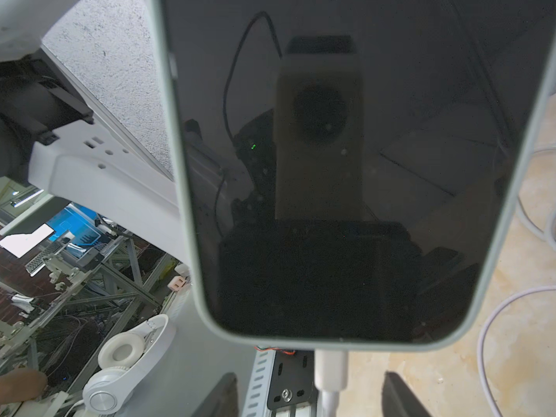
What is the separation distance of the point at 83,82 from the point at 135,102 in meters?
0.121

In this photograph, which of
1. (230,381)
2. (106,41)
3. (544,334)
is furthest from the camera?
(106,41)

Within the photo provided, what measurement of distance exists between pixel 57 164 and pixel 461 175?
0.295 meters

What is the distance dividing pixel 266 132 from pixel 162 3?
3.0 centimetres

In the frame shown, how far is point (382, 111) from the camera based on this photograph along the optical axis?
0.060 meters

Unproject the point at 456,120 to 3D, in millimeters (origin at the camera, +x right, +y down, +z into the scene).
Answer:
(42, -19, 57)

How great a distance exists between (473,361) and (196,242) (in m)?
0.338

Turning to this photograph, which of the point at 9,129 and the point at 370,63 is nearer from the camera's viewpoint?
the point at 370,63

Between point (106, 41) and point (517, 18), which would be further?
point (106, 41)

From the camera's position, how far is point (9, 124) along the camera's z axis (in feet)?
0.790

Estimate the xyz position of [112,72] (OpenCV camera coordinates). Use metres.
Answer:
(-0.384, -0.298, 0.694)

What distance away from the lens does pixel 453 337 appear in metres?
0.071

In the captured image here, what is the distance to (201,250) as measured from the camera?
0.076m

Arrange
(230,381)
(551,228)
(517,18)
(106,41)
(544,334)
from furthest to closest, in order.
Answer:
1. (106,41)
2. (551,228)
3. (544,334)
4. (230,381)
5. (517,18)

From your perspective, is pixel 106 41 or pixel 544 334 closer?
pixel 544 334

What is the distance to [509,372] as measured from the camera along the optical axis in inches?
9.07

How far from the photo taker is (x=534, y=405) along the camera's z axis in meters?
0.201

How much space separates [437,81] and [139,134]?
818mm

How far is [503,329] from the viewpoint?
0.853 ft

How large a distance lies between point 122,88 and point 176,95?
30.22 inches

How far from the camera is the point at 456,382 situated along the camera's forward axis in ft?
0.840

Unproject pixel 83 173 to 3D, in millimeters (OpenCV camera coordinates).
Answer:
(-164, -27, 251)

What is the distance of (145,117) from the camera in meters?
0.728
